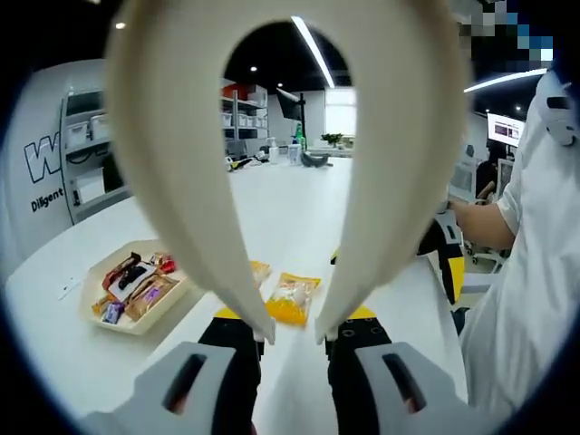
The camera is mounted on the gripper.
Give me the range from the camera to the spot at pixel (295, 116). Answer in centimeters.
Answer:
Maybe 188.3 centimeters.
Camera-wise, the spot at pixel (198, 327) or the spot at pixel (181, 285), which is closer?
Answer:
The spot at pixel (198, 327) is closer to the camera.
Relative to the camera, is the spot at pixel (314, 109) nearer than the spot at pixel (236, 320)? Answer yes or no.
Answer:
no
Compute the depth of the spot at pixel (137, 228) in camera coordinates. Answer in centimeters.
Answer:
Approximately 37.8 centimeters.
